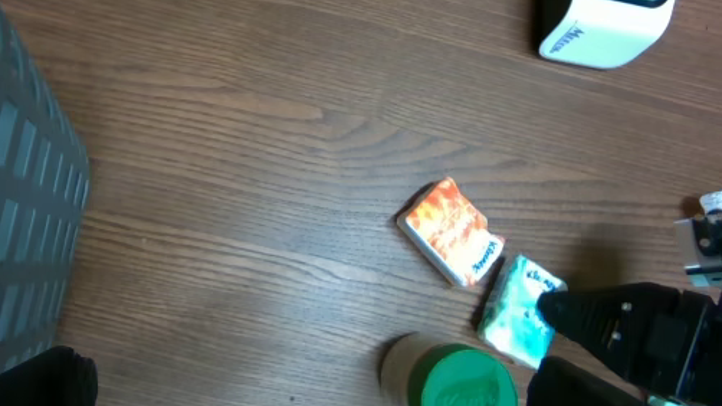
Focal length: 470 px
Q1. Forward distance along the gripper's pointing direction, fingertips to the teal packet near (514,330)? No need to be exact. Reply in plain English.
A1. Along where the gripper points, the separation between its tips and the teal packet near (514,330) is 21 centimetres.

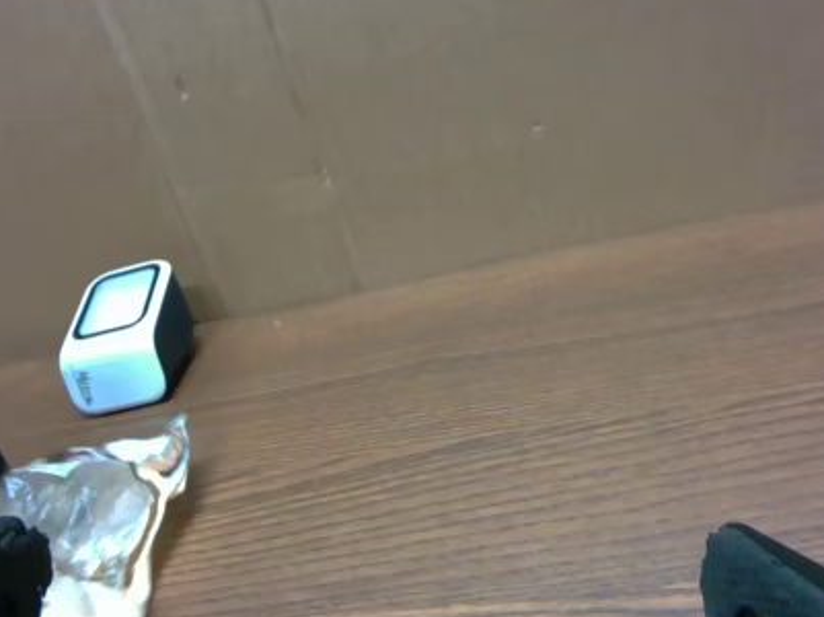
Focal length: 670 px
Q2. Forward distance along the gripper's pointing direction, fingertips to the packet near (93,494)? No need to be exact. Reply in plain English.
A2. Along where the gripper points, the separation between its tips and the packet near (93,494) is 24 centimetres.

